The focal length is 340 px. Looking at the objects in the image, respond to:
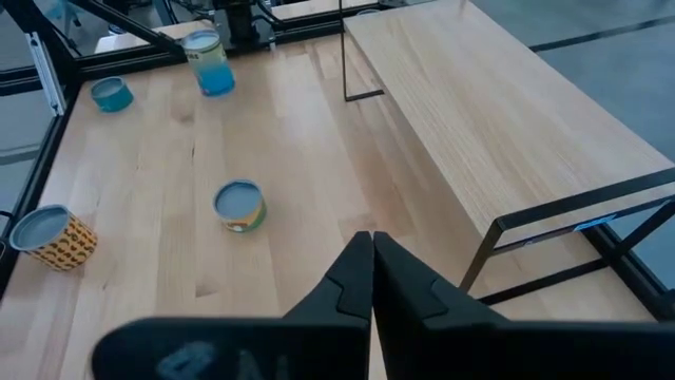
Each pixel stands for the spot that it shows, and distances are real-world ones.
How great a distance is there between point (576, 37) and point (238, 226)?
2937 millimetres

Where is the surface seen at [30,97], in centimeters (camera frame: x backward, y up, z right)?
(-69.9, 18.8, -63.7)

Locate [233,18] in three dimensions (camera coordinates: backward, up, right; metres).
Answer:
(-0.703, 0.353, -0.213)

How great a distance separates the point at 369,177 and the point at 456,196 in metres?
0.22

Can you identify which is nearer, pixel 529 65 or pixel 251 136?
pixel 529 65

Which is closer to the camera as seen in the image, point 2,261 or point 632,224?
point 632,224

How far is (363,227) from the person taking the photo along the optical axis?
450 mm

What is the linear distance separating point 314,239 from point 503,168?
24.1cm

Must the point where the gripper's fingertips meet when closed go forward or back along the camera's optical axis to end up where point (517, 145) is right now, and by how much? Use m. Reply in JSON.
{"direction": "forward", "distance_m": 0.214}

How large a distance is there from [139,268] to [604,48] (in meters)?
3.00

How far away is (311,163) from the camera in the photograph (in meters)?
0.53

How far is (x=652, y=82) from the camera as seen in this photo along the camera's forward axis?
2016 mm

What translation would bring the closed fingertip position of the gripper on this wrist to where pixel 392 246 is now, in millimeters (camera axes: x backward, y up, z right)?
(19, 3, 5)

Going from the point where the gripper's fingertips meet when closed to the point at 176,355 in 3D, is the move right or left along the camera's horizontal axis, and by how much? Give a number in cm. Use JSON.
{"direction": "left", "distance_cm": 2.6}

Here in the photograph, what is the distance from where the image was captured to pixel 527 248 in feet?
1.37

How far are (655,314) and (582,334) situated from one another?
46.7 centimetres

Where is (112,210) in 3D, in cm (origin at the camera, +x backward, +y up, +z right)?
(-49.2, -3.3, -32.7)

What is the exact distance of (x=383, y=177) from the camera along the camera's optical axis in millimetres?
501

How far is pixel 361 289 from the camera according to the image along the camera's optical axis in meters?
0.07

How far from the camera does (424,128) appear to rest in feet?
1.14

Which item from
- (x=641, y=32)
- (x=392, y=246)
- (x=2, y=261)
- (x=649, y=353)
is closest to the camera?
(x=649, y=353)

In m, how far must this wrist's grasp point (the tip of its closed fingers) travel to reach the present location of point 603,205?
0.24

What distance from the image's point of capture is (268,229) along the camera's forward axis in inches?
17.96

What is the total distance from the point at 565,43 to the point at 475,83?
8.585ft

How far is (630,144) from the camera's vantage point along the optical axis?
0.31 m

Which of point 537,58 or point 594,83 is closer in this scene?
point 537,58

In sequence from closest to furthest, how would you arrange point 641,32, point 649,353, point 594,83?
1. point 649,353
2. point 594,83
3. point 641,32
